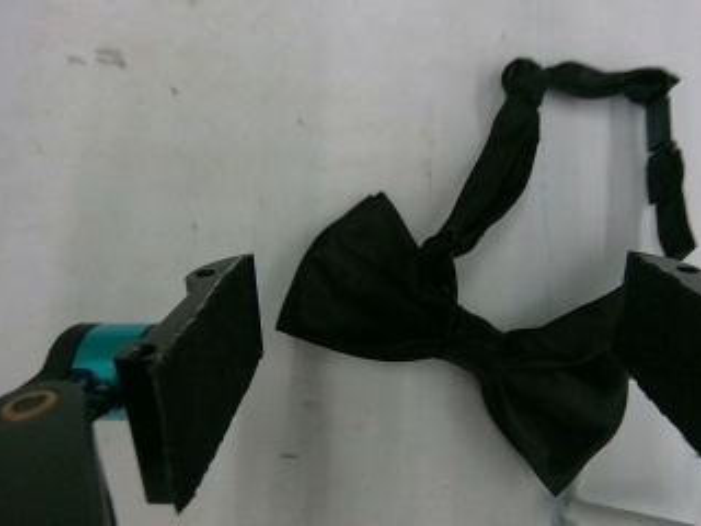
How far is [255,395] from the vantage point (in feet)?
0.446

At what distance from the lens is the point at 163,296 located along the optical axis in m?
0.138

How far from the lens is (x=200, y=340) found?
0.245ft

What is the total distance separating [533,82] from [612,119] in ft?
0.118

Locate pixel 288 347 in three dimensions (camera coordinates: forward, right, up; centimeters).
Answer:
(13.9, -1.8, -2.4)

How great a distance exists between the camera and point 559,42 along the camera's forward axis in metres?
0.161

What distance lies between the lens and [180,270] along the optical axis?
140mm

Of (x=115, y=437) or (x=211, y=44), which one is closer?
(x=115, y=437)

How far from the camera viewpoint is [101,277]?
0.138 meters

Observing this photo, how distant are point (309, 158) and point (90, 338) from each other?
0.290 feet

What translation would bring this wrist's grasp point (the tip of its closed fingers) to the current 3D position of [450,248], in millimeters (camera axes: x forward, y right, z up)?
(17, 9, 10)

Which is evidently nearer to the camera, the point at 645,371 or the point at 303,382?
the point at 645,371

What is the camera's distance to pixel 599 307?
0.431 feet

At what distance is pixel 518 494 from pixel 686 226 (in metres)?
0.095

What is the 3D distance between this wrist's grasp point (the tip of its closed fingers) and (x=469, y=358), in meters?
0.030

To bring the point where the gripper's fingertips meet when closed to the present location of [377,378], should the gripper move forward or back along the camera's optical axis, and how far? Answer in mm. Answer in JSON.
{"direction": "forward", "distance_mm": 28}

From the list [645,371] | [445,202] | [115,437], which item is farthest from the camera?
[445,202]

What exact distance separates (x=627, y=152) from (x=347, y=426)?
130mm

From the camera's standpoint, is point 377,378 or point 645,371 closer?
point 645,371

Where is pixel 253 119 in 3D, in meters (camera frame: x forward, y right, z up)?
(0.149, -0.030, 0.044)

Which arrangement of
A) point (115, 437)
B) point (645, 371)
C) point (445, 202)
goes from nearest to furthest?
1. point (645, 371)
2. point (115, 437)
3. point (445, 202)

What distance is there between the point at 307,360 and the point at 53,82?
11.0cm

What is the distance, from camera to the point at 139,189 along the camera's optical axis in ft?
0.468

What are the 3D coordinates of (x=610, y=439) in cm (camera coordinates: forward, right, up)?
(12.7, 7.2, -4.9)

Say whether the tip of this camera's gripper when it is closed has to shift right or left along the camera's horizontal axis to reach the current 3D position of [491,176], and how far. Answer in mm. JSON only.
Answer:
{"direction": "right", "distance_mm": 24}

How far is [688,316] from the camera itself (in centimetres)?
7.6

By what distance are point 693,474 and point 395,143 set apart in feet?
0.462
